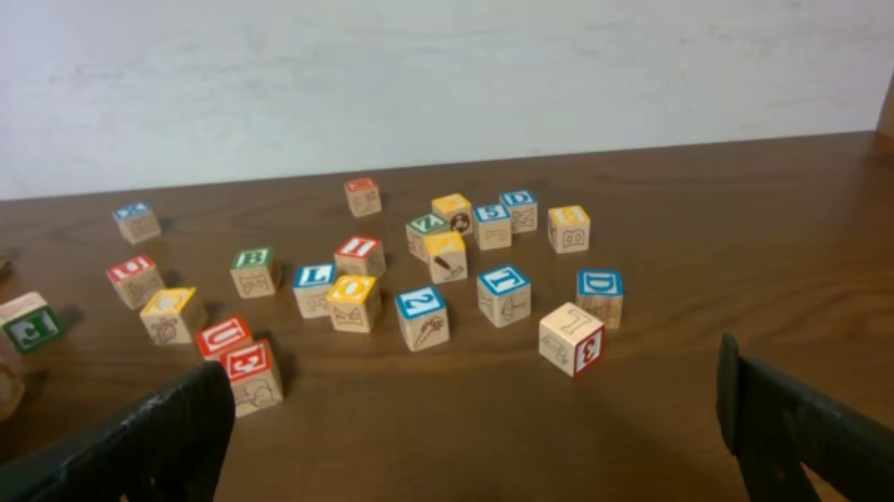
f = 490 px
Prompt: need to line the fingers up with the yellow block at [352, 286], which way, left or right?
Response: Relative to the end effector, the yellow block at [352, 286] falls on the left.

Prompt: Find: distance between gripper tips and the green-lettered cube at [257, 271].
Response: The distance from the fingertips to the green-lettered cube at [257, 271] is 34.4 cm.

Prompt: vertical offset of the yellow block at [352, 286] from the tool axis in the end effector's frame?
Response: The gripper's vertical error to the yellow block at [352, 286], expressed in its own frame, is 11.2 cm down.

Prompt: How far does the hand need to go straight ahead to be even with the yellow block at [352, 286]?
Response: Only counting the approach direction, the yellow block at [352, 286] is forward of the fingertip plane by 23.3 cm.

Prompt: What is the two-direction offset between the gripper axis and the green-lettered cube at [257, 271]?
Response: Aligning the claw with the green-lettered cube at [257, 271] in the end effector's frame takes 17.7 cm to the left and 12.1 cm down.

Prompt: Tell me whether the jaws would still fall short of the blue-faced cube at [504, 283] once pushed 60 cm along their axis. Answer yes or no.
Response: no

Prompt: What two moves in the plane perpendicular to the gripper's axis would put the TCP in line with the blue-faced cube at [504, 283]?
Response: The in-plane displacement from the gripper axis to the blue-faced cube at [504, 283] amounts to 2.2 cm to the right and 10.8 cm down.

